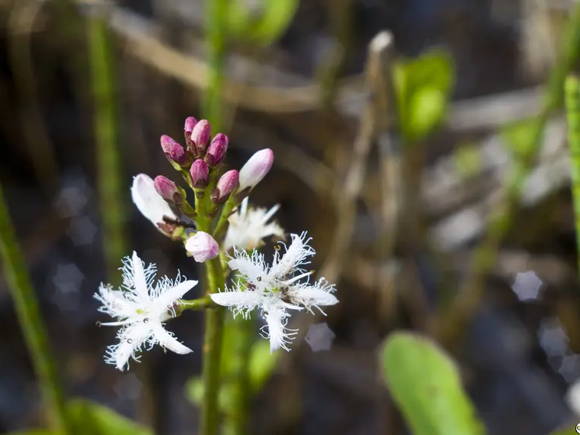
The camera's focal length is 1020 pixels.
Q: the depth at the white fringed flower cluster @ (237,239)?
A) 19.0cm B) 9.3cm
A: A) 19.0cm
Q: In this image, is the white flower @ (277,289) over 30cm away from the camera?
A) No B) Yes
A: A) No
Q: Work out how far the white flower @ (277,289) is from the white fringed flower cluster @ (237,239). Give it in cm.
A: 1.4cm.
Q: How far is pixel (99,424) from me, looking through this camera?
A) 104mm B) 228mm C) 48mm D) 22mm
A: B) 228mm
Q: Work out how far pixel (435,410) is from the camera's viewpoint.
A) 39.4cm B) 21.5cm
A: B) 21.5cm
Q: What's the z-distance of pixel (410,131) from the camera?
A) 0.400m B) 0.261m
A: B) 0.261m
